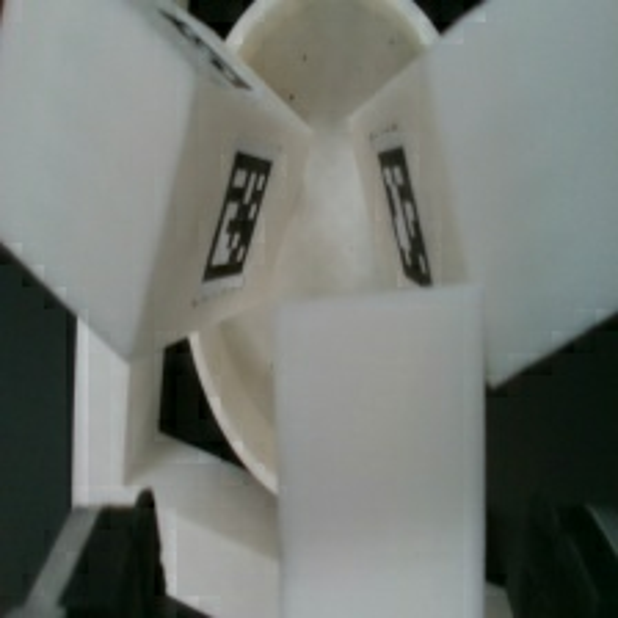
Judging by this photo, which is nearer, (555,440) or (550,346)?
(550,346)

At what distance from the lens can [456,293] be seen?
71mm

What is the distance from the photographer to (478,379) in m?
0.07

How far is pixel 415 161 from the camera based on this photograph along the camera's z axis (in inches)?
3.47

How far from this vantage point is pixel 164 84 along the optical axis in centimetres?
7.5

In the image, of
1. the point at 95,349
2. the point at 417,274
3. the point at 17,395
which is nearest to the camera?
the point at 417,274

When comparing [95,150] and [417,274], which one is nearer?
[95,150]

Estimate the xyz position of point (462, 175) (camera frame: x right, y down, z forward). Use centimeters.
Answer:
(2.5, -1.2, 7.4)

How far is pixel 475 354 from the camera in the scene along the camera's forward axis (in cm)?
7.3

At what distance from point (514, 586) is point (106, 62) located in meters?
0.18

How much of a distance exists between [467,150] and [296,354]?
0.114ft

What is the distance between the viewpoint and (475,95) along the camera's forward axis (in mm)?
72

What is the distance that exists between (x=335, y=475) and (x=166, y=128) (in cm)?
4.4

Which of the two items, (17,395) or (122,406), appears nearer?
(122,406)

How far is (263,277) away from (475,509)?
87 mm

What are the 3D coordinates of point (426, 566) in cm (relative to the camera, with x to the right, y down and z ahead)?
(1.9, 2.5, 7.4)

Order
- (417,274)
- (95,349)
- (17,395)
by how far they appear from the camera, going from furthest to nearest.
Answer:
(17,395), (95,349), (417,274)

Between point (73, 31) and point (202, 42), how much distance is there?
3.3 cm

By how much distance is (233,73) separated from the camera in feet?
0.34

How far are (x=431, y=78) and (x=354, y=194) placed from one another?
86 millimetres

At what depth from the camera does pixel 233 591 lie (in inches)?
6.30

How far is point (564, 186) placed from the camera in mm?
73

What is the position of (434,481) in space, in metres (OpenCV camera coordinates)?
(0.020, 0.017, 0.073)
